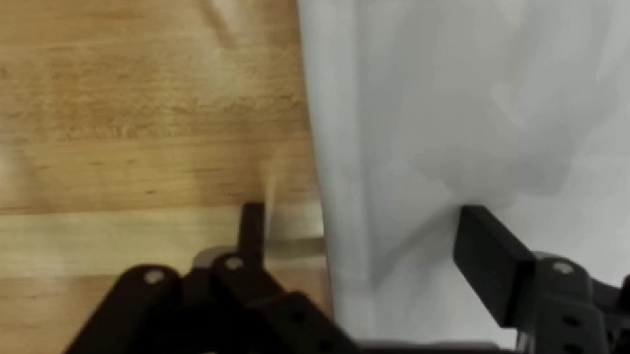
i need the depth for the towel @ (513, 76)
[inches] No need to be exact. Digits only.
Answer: 6
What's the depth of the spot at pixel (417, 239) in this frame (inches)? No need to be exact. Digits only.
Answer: 7
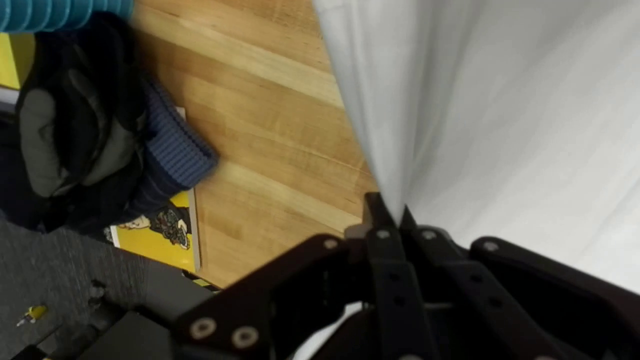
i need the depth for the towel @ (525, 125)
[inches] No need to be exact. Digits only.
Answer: 11
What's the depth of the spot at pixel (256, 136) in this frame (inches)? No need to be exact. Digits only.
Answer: 15
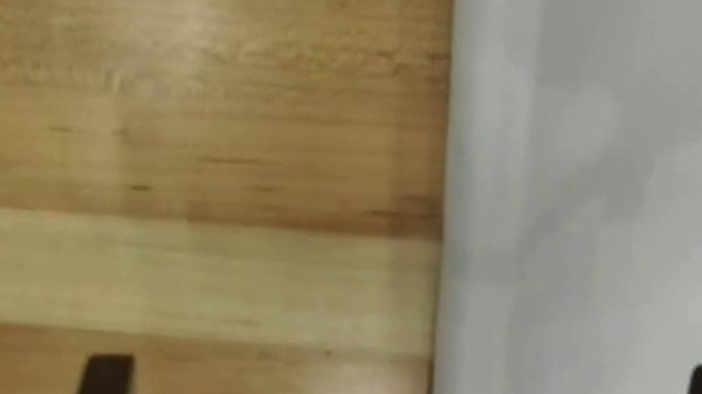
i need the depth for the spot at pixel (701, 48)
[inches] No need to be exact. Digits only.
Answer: 8
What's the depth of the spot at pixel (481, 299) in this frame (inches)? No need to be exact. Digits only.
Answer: 8
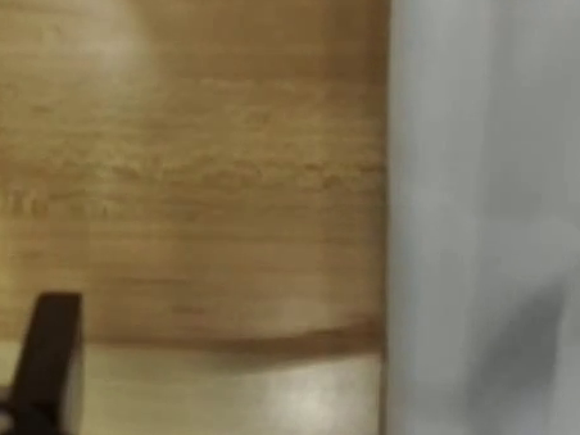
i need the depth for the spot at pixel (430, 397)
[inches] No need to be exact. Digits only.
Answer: 7
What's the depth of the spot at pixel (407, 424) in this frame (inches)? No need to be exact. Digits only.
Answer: 7
